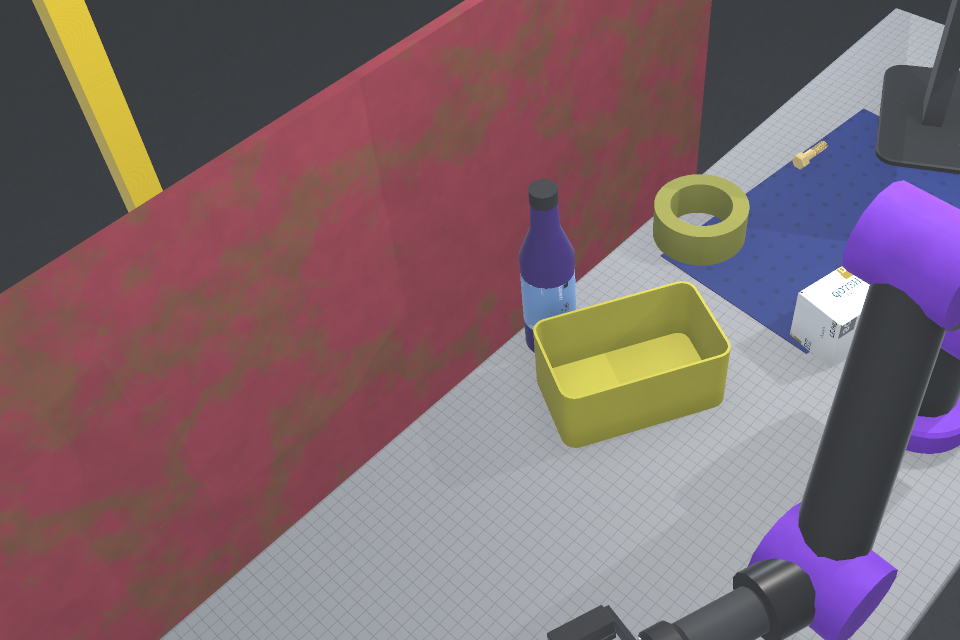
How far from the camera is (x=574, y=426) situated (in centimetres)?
108.6

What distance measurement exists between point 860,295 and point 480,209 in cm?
69.0

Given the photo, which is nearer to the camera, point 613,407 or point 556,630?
point 556,630

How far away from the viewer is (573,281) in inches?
44.65

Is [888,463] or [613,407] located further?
[613,407]

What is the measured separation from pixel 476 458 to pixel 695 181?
0.465 metres

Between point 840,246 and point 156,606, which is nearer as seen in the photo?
point 840,246

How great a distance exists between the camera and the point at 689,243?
49.35 inches

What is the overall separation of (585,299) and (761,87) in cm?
165.1

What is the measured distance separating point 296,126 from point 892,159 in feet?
2.529

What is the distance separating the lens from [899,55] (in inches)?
60.07

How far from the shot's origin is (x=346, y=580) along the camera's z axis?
1.033 m

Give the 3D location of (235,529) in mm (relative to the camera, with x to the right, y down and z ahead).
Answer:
(-376, 322, 1597)

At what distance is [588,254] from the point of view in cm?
199.8

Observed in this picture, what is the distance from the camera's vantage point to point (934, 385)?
3.358 ft

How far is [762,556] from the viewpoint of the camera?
90.3 centimetres

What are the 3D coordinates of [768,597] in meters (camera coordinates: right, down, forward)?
(0.240, 0.231, 0.865)

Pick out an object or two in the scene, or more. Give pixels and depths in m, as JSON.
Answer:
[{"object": "bolt", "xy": [808, 155], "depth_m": 1.373}]
